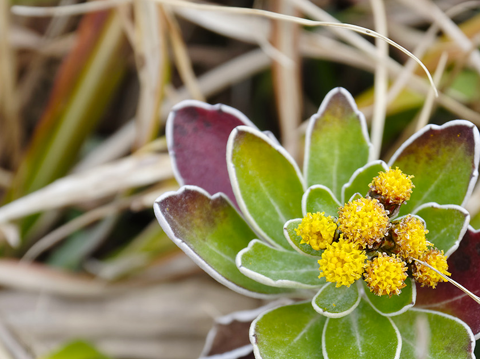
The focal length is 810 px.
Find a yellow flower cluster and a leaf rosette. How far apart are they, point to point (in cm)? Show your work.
Yellow flower cluster: pixel (375, 240), depth ≈ 18.1 cm
Leaf rosette: pixel (334, 258), depth ≈ 18.0 cm
Difference across the image ≈ 1.0 cm
Depth difference = 18.1 − 18.0 = 0.1 cm
Total distance = √(difference across the image² + depth difference²) = √(1.0² + 0.1²) = 1.0 cm
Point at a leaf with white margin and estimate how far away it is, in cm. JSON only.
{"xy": [209, 235], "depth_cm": 19.3}
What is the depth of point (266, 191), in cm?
20.2
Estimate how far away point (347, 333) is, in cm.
19.3
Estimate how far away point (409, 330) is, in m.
0.194
